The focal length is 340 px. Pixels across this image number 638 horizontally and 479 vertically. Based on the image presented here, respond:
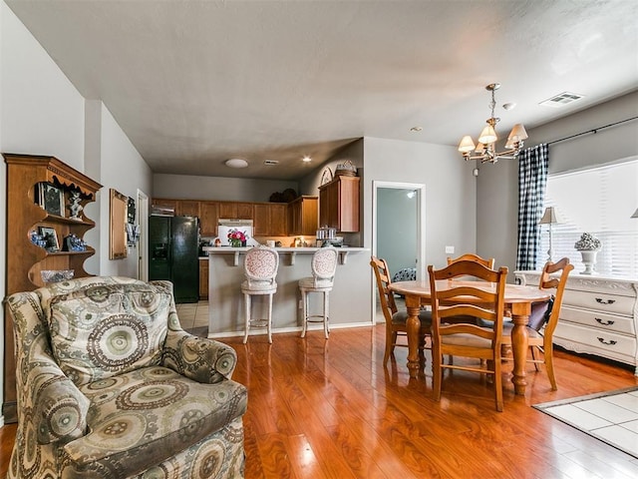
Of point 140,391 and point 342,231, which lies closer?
point 140,391

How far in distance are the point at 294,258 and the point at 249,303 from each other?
0.85 m

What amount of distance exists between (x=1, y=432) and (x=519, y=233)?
5.34 m

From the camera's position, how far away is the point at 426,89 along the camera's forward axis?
329 cm

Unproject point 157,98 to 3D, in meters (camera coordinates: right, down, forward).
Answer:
(-1.67, -1.45, 3.49)

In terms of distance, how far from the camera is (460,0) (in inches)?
82.1

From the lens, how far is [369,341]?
157 inches

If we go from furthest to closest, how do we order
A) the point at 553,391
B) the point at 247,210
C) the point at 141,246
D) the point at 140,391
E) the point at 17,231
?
1. the point at 247,210
2. the point at 141,246
3. the point at 553,391
4. the point at 17,231
5. the point at 140,391

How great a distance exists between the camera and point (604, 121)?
361 cm

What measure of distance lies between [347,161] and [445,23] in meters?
2.81

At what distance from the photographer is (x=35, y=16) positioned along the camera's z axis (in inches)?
87.8

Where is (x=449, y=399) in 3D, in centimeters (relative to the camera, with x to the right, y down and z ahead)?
(94, 116, 246)

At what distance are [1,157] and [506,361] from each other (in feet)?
13.9

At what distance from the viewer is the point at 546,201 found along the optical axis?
14.1ft

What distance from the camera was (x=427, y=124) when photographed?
4.30 metres

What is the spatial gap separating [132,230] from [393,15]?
172 inches

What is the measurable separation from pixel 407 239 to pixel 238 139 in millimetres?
4477

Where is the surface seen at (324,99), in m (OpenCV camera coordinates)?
(0.06, -1.46, 3.54)

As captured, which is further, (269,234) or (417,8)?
(269,234)

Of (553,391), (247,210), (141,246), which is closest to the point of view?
(553,391)

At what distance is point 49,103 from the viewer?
271 cm

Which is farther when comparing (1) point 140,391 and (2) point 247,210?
(2) point 247,210

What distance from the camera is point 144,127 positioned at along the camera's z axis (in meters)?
4.37
